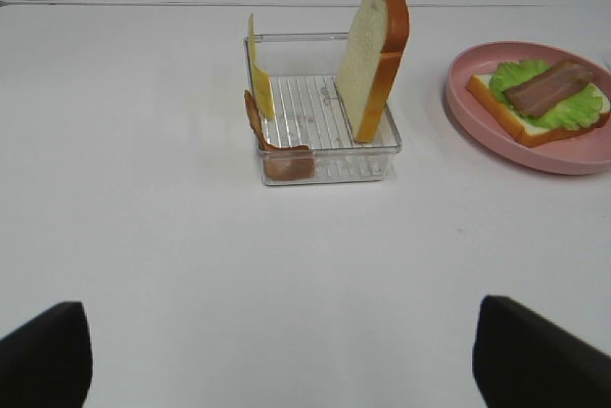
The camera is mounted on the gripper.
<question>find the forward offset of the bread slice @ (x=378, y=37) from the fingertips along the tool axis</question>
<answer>38.1cm</answer>
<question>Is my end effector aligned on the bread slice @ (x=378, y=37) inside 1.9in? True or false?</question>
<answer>False</answer>
